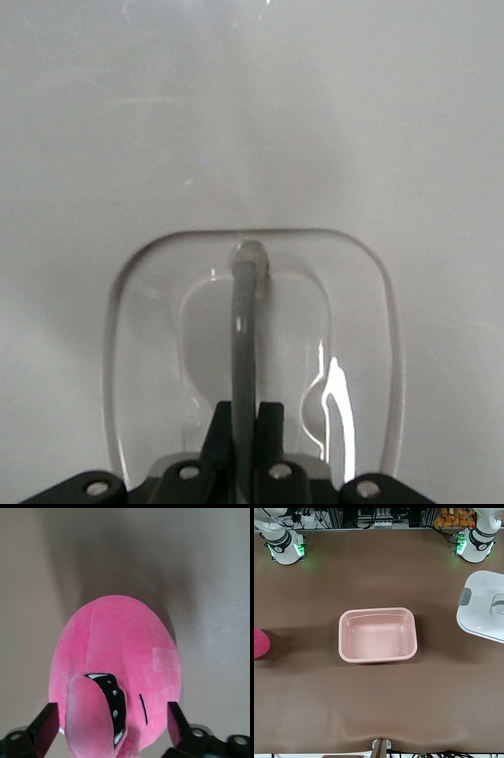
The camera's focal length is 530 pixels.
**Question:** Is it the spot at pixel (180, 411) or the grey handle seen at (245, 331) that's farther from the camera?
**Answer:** The spot at pixel (180, 411)

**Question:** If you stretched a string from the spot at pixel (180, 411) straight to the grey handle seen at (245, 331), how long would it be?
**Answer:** ~58 millimetres

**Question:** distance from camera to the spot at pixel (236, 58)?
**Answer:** ~161 millimetres

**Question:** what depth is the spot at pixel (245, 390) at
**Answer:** ~138 millimetres

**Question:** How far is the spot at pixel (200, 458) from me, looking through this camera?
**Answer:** ~129 millimetres

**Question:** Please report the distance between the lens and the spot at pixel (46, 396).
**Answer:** ~183 millimetres

